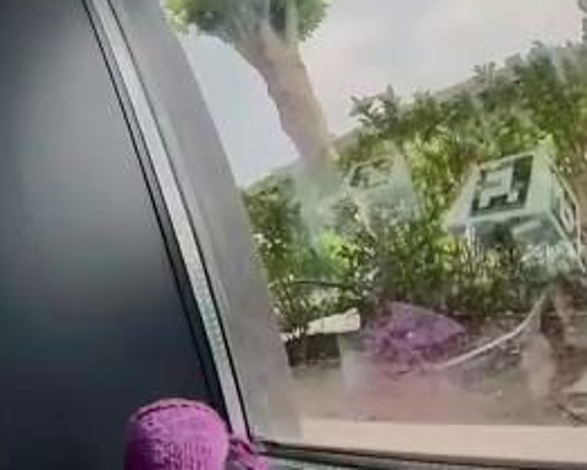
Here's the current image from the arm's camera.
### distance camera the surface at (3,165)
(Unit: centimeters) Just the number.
11.8

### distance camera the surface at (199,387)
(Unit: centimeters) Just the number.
15.7

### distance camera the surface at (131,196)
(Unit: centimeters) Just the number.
16.8

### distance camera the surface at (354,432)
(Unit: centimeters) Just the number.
14.4

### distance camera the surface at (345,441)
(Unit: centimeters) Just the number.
14.1

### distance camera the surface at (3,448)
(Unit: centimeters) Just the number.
7.2

